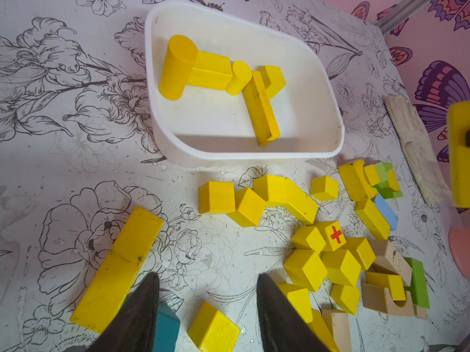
**If the arm is centered on the thin cylinder near (238, 78) and needs to be centered on the teal block near (167, 329), does it move right or left in the camera view?
[A] right [B] left**
B

**Which direction should the thin cylinder near (238, 78) be pushed, away from the camera or toward the camera, so it ends up the same distance from the lens as the teal block near (167, 329)?
[A] toward the camera [B] away from the camera**
A

**Reading the camera's view from left to right, is the gripper reached before the long bar?
[A] no [B] yes**
B

**A robot must accept the correct claim about distance to the camera. Which does it accept: the cube near (273, 80) is nearer or the teal block near (167, 329) is nearer?
[A] the teal block is nearer [B] the cube is nearer**
A

